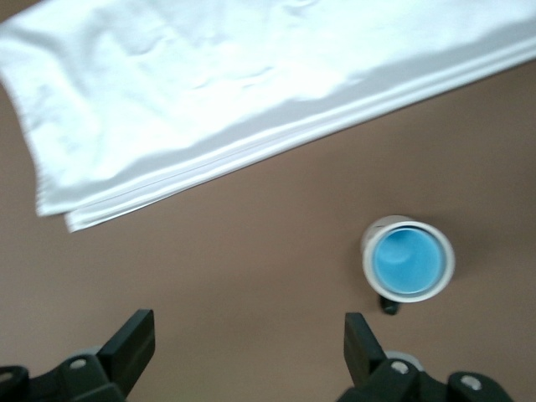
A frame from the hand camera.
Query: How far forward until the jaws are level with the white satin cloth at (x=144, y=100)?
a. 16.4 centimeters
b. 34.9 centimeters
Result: b.
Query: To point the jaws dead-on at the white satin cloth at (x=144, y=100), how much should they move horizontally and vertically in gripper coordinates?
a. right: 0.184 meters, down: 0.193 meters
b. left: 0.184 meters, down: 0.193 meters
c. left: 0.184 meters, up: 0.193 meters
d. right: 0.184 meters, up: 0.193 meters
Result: c.
